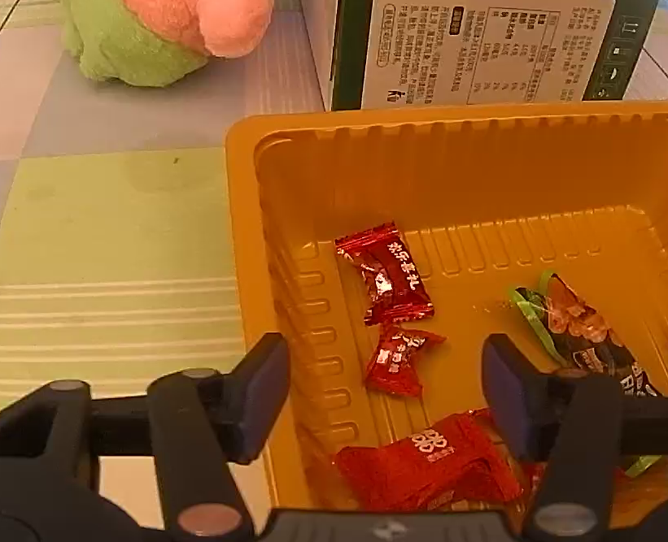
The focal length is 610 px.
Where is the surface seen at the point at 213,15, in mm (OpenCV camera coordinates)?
(-70, -142, 316)

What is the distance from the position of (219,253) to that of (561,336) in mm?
174

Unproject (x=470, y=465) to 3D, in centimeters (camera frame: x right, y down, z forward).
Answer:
(5.1, 7.6, 22.4)

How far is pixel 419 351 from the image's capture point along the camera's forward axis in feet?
0.900

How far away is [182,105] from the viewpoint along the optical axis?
0.379 meters

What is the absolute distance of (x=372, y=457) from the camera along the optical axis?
229mm

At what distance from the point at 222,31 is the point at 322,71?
0.083 metres

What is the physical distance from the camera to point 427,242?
0.316m

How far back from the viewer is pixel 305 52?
0.427 m

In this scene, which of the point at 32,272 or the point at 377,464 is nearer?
the point at 377,464

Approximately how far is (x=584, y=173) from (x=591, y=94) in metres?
0.082

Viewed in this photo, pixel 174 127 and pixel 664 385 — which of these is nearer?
pixel 664 385

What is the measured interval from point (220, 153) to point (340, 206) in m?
0.098

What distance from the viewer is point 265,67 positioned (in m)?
0.410

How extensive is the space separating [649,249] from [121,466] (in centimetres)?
30.2

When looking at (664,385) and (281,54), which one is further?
(281,54)

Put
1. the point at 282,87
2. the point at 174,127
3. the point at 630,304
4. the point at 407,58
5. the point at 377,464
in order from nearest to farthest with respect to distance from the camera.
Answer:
the point at 377,464 < the point at 630,304 < the point at 407,58 < the point at 174,127 < the point at 282,87

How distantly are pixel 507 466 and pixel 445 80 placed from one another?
22.0 centimetres

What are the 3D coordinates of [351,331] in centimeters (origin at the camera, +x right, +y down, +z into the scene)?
(0.8, 2.8, 28.4)

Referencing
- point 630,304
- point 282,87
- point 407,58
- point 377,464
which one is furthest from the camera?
point 282,87

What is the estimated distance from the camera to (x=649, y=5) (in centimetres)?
31.0

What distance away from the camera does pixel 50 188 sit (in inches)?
12.93

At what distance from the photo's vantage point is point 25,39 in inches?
16.58
